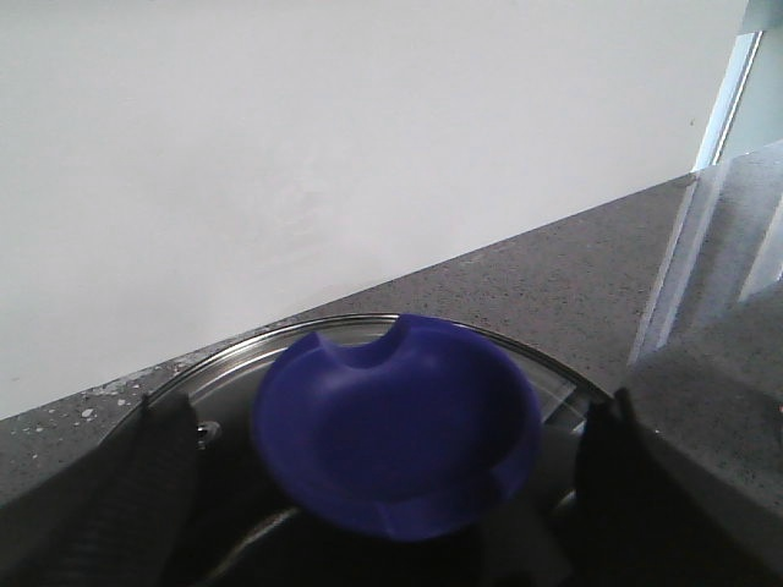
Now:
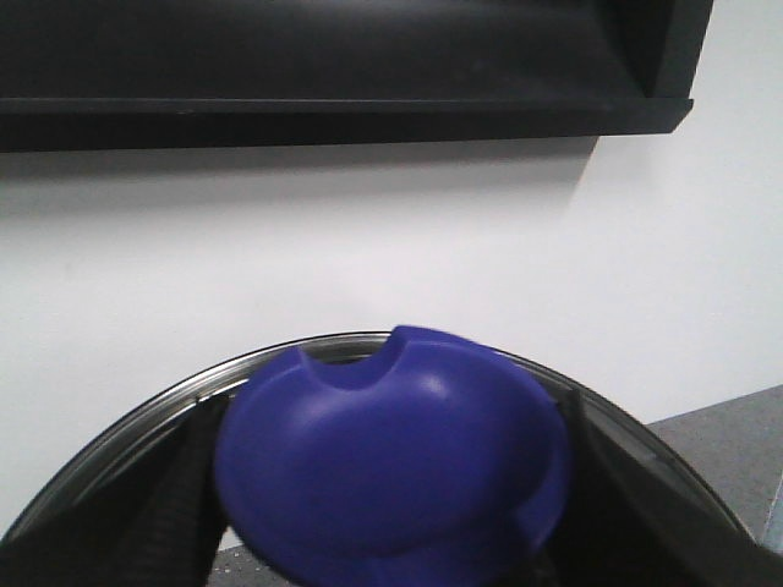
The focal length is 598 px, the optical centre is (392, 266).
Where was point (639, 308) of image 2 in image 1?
[513, 104]
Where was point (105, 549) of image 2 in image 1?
on the gripper
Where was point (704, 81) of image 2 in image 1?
out of view
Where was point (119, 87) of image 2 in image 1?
out of view
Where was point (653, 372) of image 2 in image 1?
[530, 177]
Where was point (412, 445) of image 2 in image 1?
moved
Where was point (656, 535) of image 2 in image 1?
on the gripper
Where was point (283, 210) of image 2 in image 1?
out of view
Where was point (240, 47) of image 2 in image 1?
out of view
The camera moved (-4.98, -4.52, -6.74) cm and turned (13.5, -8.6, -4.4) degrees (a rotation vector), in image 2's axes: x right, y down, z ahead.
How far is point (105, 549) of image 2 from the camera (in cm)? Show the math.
Match in image 1: it moves with the camera, so can't triangulate
Estimated depth ≈ 6.1 cm
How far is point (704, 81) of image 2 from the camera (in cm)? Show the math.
Match in image 1: out of view, so can't triangulate
Estimated depth ≈ 50.5 cm
